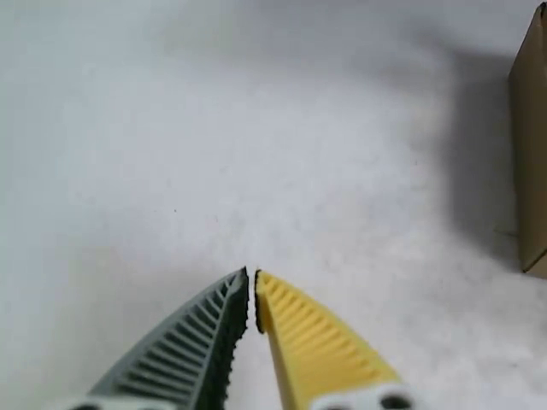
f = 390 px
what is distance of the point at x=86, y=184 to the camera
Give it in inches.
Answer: 9.3 in
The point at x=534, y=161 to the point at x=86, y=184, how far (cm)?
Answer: 24.3 cm
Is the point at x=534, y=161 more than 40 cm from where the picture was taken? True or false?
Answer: false
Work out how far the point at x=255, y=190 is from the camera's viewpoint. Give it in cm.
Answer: 21.9 cm
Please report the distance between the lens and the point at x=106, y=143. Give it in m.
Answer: 0.252 m
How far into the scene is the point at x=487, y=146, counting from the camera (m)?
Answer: 0.216 m
